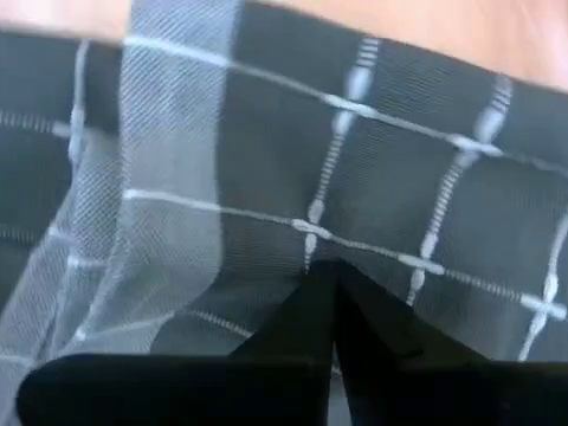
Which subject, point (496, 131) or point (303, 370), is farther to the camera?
point (496, 131)

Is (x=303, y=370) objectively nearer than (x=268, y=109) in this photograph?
Yes

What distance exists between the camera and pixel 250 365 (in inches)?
1.38

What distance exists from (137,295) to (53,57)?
0.205ft

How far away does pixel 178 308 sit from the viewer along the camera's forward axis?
103mm

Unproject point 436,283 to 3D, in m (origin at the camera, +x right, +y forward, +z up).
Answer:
(0.042, 0.106, -0.020)

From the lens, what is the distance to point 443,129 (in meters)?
0.10

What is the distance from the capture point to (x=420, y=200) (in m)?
0.10

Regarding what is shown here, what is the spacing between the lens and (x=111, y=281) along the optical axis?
9.9cm

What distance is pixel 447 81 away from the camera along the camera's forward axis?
0.10 m

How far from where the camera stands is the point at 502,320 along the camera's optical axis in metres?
0.11

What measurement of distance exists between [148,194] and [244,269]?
31 millimetres

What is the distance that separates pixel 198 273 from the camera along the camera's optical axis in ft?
0.34

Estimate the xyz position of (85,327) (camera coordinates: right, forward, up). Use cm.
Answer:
(-5.2, 10.1, -3.0)

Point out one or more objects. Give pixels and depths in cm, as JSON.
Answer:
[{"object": "grey towel", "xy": [317, 225], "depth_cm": 10.3}]

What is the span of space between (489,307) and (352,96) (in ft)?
0.23
